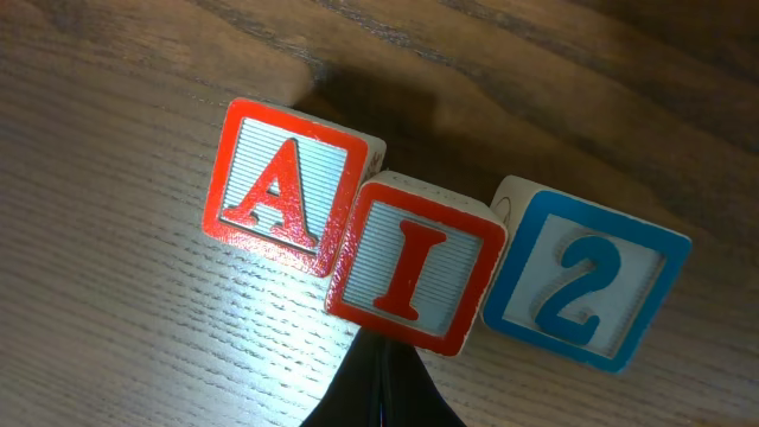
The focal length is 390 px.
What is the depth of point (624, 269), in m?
0.071
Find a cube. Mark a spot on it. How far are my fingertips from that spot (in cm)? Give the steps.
Where the fingertips would meet: pixel (375, 352), depth ≈ 9.5 cm
Cube: pixel (594, 261), depth ≈ 7.1 cm
Ahead = object depth − fingertip depth = 7.1 − 9.5 = -2.4 cm
Right of the fingertips ≈ 4.1 cm
Down from the fingertips ≈ -2.6 cm
Straight-line distance = √(ahead² + right² + down²) = √((-2.4)² + 4.1² + (-2.6)²) = 5.4 cm
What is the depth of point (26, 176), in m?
0.119
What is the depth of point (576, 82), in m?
0.094
